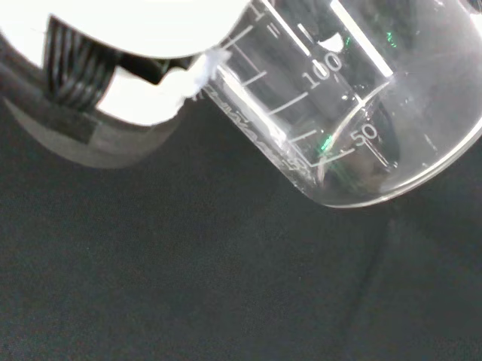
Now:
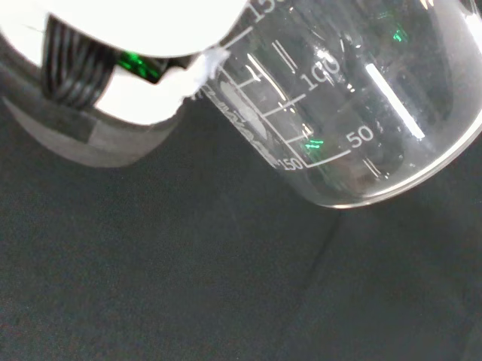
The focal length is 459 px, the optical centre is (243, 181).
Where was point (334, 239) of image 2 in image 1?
[378, 265]
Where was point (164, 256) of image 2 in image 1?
[187, 287]
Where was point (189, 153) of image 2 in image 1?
[207, 177]
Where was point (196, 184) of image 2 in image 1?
[217, 209]
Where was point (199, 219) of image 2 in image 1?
[223, 247]
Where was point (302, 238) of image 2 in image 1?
[341, 264]
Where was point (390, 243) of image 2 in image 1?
[446, 268]
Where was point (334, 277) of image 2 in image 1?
[383, 309]
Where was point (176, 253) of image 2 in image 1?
[200, 284]
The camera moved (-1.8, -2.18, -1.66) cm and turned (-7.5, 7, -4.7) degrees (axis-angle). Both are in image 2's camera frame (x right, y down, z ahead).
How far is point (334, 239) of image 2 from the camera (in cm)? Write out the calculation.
In image 1: (378, 265)
Lens distortion: small
With the camera's turn undone = (378, 265) rotated by (7.5, -7, 4.7) degrees = (313, 211)
Disparity in y = 211 - 239 = -28 px
Pixels from centre = 211 - 181 = 30 px
Depth = (focal length × move down - pixels from centre × move ahead) / disparity = (459 × (-2.18) - 30 × (-1.66)) / (-28) = (-1000.62 - (-49.8)) / (-28) = -950.82 / (-28) = 34.0 cm
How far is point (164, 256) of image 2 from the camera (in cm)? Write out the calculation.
In image 1: (187, 287)
Lens distortion: small
With the camera's turn undone = (187, 287) rotated by (7.5, -7, 4.7) degrees = (125, 220)
Disparity in x = 125 - 164 = -39 px
Pixels from centre = 125 - 243 = -118 px
Depth = (focal length × move right - pixels from centre × move ahead) / disparity = (459 × (-1.8) - (-118) × (-1.66)) / (-39) = (-826.2 - 195.88) / (-39) = -1022.08 / (-39) = 26.2 cm
